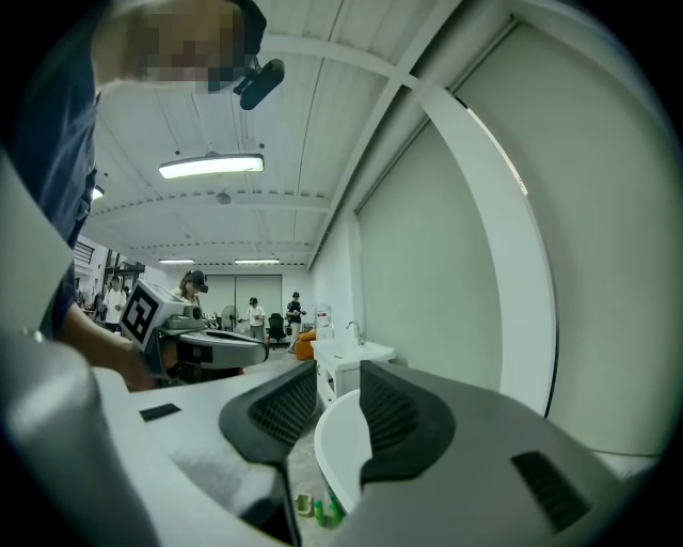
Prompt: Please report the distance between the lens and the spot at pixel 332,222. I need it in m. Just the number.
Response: 2.81

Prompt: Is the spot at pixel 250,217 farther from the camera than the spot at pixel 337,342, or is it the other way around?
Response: spot at pixel 250,217

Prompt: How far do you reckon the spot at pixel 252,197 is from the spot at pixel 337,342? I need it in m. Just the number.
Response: 2.24

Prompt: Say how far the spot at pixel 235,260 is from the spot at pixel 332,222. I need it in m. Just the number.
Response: 2.61

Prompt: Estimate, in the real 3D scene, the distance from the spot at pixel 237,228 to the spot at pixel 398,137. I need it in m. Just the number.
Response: 3.05

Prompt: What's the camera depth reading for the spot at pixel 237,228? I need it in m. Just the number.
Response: 2.76

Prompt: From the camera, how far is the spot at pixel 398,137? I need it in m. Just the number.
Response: 1.08

